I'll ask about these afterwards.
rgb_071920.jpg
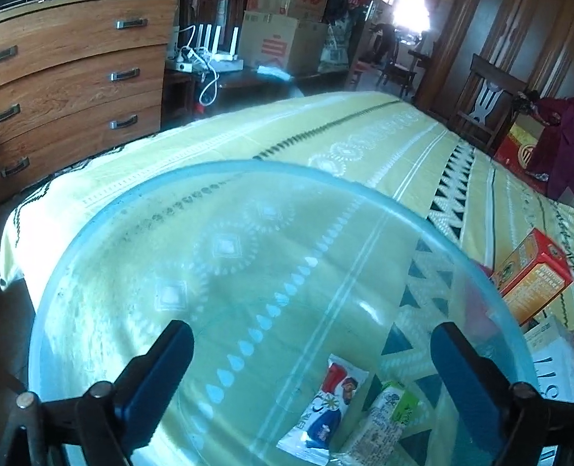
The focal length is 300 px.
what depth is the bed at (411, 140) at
~0.817 meters
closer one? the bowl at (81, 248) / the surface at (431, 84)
the bowl at (81, 248)
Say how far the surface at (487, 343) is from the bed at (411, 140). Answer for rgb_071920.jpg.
~0.735 meters
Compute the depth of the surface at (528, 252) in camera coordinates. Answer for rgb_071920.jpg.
~0.314 meters
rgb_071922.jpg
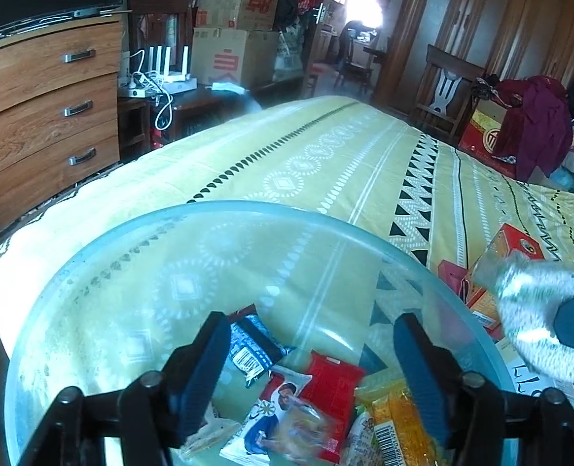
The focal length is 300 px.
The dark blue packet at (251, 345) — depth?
~0.264 meters
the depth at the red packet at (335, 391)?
~0.251 meters
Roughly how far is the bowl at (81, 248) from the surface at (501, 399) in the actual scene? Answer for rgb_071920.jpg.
~0.203 meters
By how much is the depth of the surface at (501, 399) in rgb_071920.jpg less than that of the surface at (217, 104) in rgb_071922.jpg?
1.264 meters
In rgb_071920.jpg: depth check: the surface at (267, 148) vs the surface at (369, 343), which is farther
the surface at (267, 148)
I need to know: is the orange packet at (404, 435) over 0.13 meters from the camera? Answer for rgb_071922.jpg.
yep
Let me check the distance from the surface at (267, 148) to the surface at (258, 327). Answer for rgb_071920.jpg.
~0.356 meters
